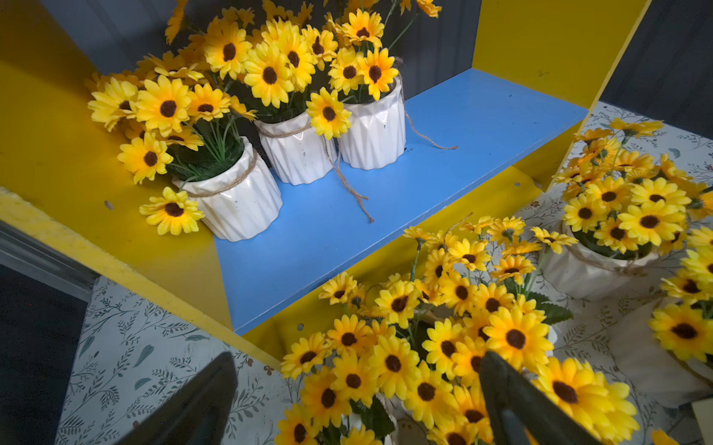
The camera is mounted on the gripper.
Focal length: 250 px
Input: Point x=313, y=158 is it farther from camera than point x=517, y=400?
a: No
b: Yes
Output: b
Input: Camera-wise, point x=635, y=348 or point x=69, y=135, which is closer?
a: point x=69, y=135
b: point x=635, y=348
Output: a
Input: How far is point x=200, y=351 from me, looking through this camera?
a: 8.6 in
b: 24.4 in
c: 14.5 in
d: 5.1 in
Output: c
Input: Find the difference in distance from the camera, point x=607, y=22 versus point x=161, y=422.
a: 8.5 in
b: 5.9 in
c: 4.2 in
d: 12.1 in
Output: a
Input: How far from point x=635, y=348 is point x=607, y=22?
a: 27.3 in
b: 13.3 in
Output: b
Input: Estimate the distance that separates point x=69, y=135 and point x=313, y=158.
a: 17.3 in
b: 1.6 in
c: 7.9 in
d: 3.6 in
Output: c
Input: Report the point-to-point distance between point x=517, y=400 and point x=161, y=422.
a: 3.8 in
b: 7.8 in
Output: a
